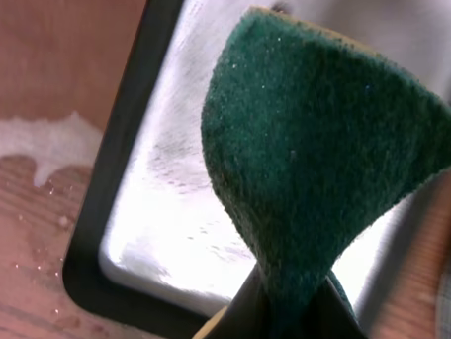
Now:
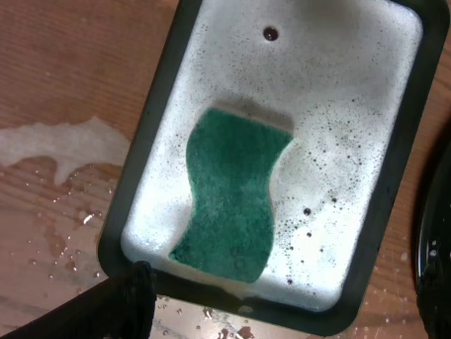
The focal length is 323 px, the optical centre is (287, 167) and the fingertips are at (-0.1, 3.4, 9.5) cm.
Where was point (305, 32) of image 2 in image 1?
[327, 8]
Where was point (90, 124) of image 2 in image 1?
[70, 121]
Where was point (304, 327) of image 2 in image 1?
out of view
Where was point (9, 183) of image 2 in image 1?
out of view
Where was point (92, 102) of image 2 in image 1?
[72, 97]
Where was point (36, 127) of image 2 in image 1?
[13, 122]
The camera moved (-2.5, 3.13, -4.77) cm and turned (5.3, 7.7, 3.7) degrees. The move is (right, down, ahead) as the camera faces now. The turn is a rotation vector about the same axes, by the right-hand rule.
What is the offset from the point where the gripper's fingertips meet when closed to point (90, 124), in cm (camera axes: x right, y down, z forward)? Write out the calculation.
In image 1: (70, 121)
Lens distortion: small
Corrected for the turn = (70, 121) rotated by (-5.3, -7.7, -3.7) degrees = (0, 165)
Shift in x = 0 - 90 = -90 px
Pixels from centre = 0 - 287 = -287 px
Depth = (focal length * move right - pixels from centre * move ahead) / shift = (323 * (-2.5) - (-287) * (-4.77)) / (-90) = (-807.5 - 1368.99) / (-90) = -2176.49 / (-90) = 24.2 cm
Right of the camera: about -14.9 cm
Down from the camera: about -3.3 cm
From the fingertips = (right, down, depth) - fingertips = (-14.9, -3.3, 24.2) - (-0.1, 3.4, 9.5) = (-14.8, -6.7, 14.7) cm
Would closing now pinch that exact spot? no
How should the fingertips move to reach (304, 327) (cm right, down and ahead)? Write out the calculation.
In image 1: out of view, so can't triangulate
Depth: about 23.2 cm
Right of the camera = (x - centre x) * depth / focal length = (304 - 287) * 23.2 / 323 = 1.2 cm
Down from the camera = (y - centre y) * depth / focal length = (327 - 167) * 23.2 / 323 = 11.5 cm
From the fingertips = (right, down, depth) - fingertips = (1.2, 11.5, 23.2) - (-0.1, 3.4, 9.5) = (1.3, 8.1, 13.7) cm
Would closing now pinch that exact spot? no
